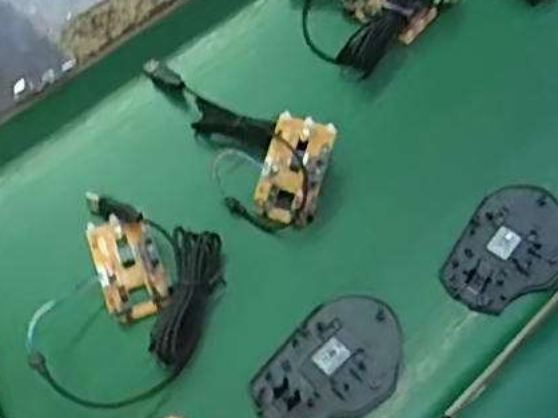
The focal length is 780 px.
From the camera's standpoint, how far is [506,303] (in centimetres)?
53.7

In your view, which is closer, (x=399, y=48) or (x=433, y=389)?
(x=433, y=389)

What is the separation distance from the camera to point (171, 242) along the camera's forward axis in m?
0.558

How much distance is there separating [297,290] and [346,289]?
0.116ft

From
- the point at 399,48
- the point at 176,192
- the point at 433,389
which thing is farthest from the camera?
the point at 399,48

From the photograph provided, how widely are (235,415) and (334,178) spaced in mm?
193

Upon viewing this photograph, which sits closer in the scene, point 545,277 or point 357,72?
point 545,277

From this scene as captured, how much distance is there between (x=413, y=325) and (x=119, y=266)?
0.693ft

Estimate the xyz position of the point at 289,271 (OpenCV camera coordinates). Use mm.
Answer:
(7, 45, 563)

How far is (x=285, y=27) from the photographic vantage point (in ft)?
2.283

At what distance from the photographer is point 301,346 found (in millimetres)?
524

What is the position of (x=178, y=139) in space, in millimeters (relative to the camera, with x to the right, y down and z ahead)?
(-81, -56, 631)

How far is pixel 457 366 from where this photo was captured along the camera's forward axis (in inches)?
20.08

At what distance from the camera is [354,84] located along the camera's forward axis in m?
0.651

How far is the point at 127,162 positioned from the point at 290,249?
14.9 cm

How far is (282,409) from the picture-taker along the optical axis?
0.497m

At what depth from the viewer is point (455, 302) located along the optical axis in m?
0.538

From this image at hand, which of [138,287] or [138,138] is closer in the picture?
[138,287]

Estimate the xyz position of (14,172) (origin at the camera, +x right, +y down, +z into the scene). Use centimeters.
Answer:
(-20.7, -2.8, 61.2)

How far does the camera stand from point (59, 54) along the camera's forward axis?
671 millimetres

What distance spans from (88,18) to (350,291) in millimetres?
352

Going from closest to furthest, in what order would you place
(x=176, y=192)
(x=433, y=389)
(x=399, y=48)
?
1. (x=433, y=389)
2. (x=176, y=192)
3. (x=399, y=48)

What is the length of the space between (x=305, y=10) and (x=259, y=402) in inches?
14.46
